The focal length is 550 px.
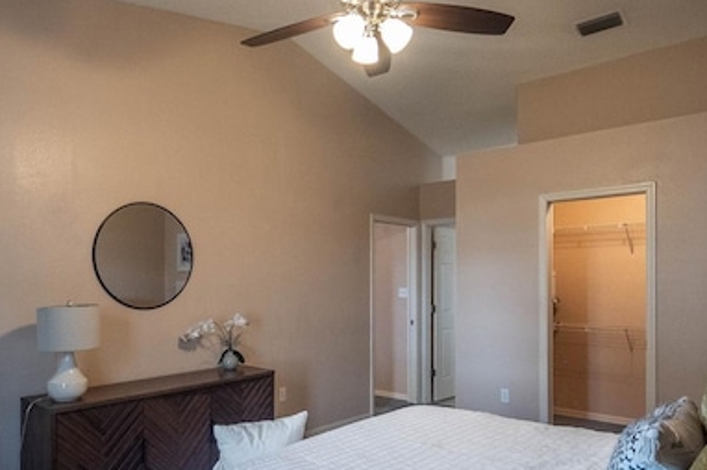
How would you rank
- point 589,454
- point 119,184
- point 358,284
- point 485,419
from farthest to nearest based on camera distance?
point 358,284, point 119,184, point 485,419, point 589,454

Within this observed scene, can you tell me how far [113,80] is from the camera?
11.6 feet

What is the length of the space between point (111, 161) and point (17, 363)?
4.40ft

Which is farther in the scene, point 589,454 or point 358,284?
point 358,284

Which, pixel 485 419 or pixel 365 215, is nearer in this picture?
pixel 485 419

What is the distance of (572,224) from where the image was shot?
5.48 metres

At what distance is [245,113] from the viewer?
4.31 metres

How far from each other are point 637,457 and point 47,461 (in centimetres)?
267

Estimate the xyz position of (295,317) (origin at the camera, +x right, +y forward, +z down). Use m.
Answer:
(-0.50, 4.57, 0.71)

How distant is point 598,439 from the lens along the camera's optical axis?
2.29m

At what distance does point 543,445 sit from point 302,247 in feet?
9.41

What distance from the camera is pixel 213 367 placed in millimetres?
3907

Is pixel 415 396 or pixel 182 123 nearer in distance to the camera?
pixel 182 123

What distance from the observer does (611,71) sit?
4550 mm

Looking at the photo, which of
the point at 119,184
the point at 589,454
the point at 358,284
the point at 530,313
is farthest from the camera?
the point at 358,284

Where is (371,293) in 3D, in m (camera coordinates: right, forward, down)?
(0.16, 5.30, 0.58)

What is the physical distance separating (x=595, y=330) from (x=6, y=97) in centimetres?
508

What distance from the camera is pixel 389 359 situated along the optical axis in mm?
6223

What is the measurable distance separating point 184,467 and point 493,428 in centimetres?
187

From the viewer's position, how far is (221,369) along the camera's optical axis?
3802mm

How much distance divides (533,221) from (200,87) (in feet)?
8.94

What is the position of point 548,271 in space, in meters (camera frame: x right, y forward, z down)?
(1.52, 4.35, 0.30)

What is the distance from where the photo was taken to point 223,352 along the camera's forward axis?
3.96m
